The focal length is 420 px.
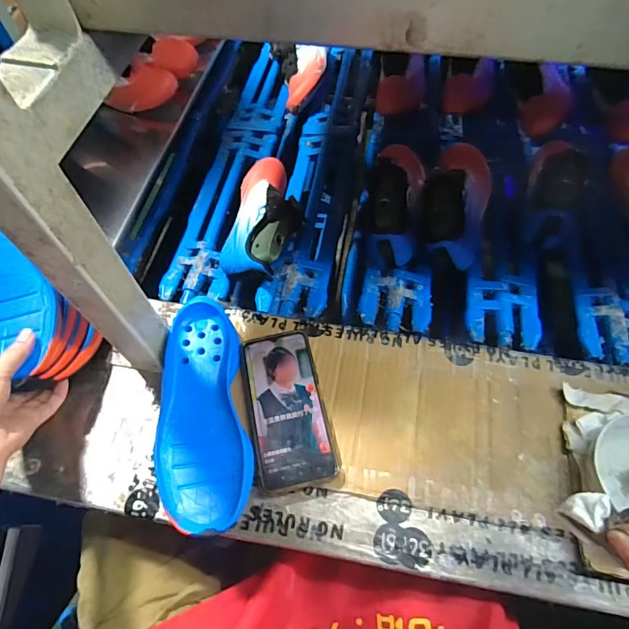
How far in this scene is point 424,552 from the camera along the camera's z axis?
1.261 ft

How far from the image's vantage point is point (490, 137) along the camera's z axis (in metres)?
0.716

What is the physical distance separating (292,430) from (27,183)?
0.987 ft

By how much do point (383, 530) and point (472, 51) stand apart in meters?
0.388

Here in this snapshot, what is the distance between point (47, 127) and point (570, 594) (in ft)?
1.779

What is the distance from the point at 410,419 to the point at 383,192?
0.931 feet

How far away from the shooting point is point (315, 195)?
26.06 inches

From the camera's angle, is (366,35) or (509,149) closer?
(366,35)

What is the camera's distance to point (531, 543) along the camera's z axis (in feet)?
1.263

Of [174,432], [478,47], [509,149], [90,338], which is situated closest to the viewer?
[478,47]

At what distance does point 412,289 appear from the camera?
1.865ft

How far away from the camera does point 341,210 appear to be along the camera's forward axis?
64.6 cm

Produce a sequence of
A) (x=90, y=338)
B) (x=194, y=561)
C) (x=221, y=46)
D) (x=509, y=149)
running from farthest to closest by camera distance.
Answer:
(x=221, y=46) → (x=509, y=149) → (x=194, y=561) → (x=90, y=338)

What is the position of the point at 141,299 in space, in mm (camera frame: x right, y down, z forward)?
(-164, -14, 398)

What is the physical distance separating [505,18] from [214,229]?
484 millimetres

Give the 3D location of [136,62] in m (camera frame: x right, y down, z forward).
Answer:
(-0.291, -0.411, 0.685)

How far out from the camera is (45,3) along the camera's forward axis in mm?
264

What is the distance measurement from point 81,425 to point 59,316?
124 millimetres

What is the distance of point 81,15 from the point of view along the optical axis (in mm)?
269

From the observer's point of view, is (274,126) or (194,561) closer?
(194,561)

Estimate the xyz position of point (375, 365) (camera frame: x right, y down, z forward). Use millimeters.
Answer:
(69, 58, 472)

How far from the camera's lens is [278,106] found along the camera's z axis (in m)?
0.798

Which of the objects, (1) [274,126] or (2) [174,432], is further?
(1) [274,126]
